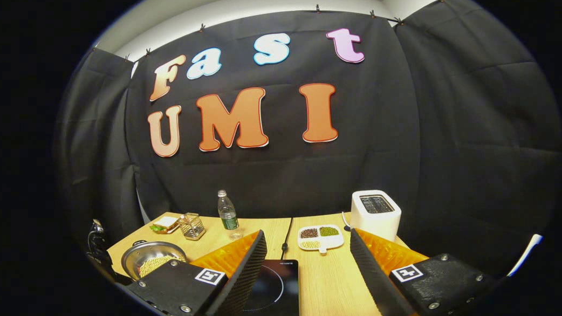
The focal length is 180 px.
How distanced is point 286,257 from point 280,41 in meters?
1.12

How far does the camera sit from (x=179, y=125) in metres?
0.82

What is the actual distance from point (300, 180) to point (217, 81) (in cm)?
73.1

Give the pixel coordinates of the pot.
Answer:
(148,255)

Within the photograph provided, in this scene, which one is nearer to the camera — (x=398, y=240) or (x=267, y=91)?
(x=398, y=240)

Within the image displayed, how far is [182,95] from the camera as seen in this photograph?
0.80 meters

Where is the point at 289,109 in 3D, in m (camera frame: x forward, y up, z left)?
(0.777, 0.256, -0.035)

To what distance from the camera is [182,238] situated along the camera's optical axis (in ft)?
1.98

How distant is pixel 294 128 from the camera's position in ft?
2.58

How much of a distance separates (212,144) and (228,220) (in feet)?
1.45

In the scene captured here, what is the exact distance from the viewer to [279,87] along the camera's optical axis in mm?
767

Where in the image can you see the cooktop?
[277, 296]

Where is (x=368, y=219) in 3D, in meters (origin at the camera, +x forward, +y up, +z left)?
(0.377, -0.182, -0.220)

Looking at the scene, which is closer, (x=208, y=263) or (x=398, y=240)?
(x=208, y=263)

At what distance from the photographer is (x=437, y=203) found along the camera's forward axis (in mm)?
561

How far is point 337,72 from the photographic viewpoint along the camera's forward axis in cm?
72.6

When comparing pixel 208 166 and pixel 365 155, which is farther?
pixel 208 166

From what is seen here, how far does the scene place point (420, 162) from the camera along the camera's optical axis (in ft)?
2.29

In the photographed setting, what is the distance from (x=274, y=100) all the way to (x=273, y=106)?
3.7 centimetres

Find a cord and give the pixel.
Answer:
(285, 247)
